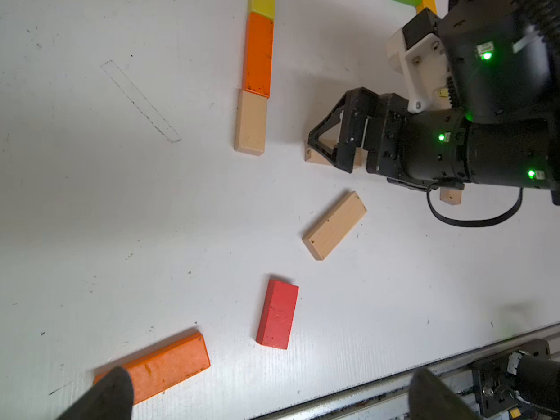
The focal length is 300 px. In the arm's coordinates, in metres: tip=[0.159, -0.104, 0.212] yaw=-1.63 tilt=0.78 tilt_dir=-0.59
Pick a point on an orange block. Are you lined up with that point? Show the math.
Orange block: pixel (181, 359)
Spot straight below the gripper: (169, 311)
Offset right in the image ≈ 0.010 m
Offset up in the image ≈ -0.036 m
Image right, in the arm's axes = (cos(yaw), sin(yaw)) = (cos(-1.63), sin(-1.63)) = (-0.059, -0.998)
Image up, in the arm's axes = (-sin(yaw), cos(yaw)) = (0.998, -0.059)
Move = offset right * image right + offset up * image up = 0.010 * (-0.059, -0.998) + (-0.036) * (0.998, -0.059) = (-0.037, -0.008) m
Goal = tip + move = (0.159, -0.104) + (-0.037, -0.008) = (0.122, -0.112) m
Distance to move = sqrt((-0.037)^2 + (-0.008)^2) = 0.038 m
Lined up (within 0.02 m)? 0.038 >= 0.02, so no
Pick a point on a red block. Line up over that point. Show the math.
Red block: pixel (280, 301)
Spot straight below the gripper: (169, 311)
Offset right in the image ≈ 0.104 m
Offset up in the image ≈ 0.005 m
Image right, in the arm's axes = (cos(yaw), sin(yaw)) = (cos(-1.63), sin(-1.63)) = (-0.059, -0.998)
Image up, in the arm's axes = (-sin(yaw), cos(yaw)) = (0.998, -0.059)
Move = offset right * image right + offset up * image up = 0.104 * (-0.059, -0.998) + 0.005 * (0.998, -0.059) = (-0.001, -0.104) m
Goal = tip + move = (0.159, -0.104) + (-0.001, -0.104) = (0.158, -0.208) m
Distance to move = sqrt((-0.001)^2 + (-0.104)^2) = 0.104 m
Already lined up (within 0.02 m)? 0.104 >= 0.02, so no
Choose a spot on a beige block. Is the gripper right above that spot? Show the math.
Beige block: pixel (334, 226)
Spot straight below the gripper: (169, 311)
Offset right in the image ≈ 0.171 m
Offset up in the image ≈ 0.080 m
Image right, in the arm's axes = (cos(yaw), sin(yaw)) = (cos(-1.63), sin(-1.63)) = (-0.059, -0.998)
Image up, in the arm's axes = (-sin(yaw), cos(yaw)) = (0.998, -0.059)
Move = offset right * image right + offset up * image up = 0.171 * (-0.059, -0.998) + 0.080 * (0.998, -0.059) = (0.070, -0.175) m
Goal = tip + move = (0.159, -0.104) + (0.070, -0.175) = (0.229, -0.279) m
Distance to move = sqrt(0.070^2 + (-0.175)^2) = 0.188 m
Lined up (within 0.02 m)? 0.188 >= 0.02, so no
